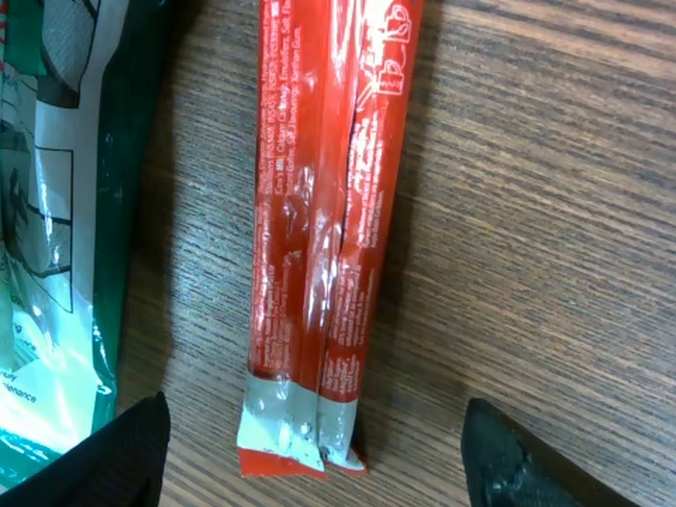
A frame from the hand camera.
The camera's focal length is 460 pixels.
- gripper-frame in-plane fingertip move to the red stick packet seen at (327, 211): right by 2 mm and up by 42 mm
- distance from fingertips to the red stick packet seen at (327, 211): 43 mm
